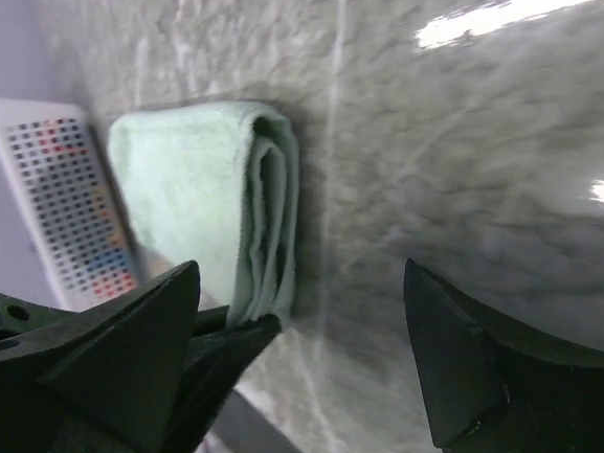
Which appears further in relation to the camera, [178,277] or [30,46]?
[30,46]

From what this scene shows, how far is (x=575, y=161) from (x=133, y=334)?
0.364 ft

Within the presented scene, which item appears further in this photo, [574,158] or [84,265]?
[84,265]

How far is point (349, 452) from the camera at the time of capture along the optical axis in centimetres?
24.2

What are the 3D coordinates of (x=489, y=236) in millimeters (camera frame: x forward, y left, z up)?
(119, -55, -3)

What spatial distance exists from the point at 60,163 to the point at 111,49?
21.3cm

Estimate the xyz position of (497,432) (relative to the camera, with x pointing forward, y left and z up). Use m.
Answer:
(0.071, -0.035, -0.037)

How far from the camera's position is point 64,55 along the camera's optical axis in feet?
1.788

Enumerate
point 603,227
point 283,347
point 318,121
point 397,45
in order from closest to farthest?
point 603,227
point 397,45
point 318,121
point 283,347

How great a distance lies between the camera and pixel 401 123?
131 millimetres

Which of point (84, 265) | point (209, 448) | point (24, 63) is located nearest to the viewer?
point (84, 265)

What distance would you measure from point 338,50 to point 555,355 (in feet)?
0.382

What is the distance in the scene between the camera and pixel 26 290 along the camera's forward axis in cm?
71.1

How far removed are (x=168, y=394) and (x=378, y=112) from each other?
0.110 m

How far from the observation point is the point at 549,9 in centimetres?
8.8

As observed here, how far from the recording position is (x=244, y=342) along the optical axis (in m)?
0.195

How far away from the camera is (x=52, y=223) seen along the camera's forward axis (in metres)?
0.508

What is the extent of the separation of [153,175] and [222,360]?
17.8 cm

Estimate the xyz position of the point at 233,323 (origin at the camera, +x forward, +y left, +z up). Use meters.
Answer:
(0.197, 0.032, -0.046)

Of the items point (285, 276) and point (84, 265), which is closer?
point (285, 276)

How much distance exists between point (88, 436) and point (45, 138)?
0.519 meters

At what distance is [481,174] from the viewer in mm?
114

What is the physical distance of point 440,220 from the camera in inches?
5.17
